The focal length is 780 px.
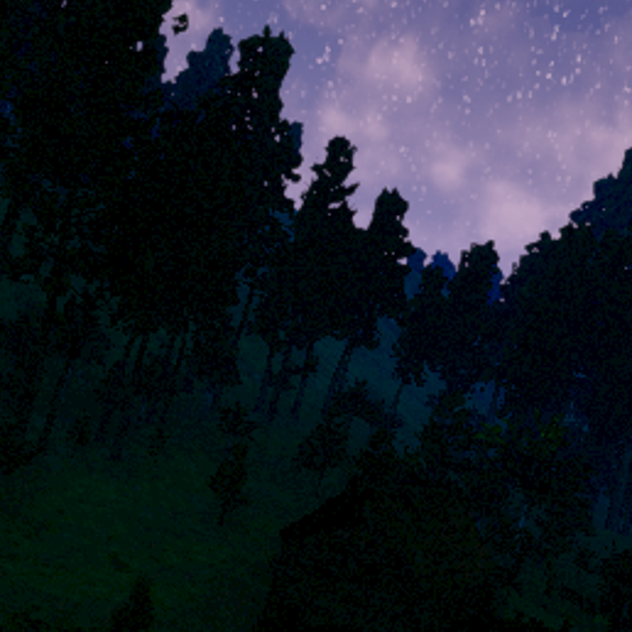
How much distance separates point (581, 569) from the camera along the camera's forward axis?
81.3m

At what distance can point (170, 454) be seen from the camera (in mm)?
71041

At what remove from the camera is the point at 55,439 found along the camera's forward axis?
6395cm

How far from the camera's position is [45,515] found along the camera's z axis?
48.2 meters

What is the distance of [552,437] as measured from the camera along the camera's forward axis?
74.3 metres

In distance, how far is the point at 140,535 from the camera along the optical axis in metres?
49.4

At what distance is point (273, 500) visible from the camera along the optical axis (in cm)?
6847

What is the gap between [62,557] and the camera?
42.7m
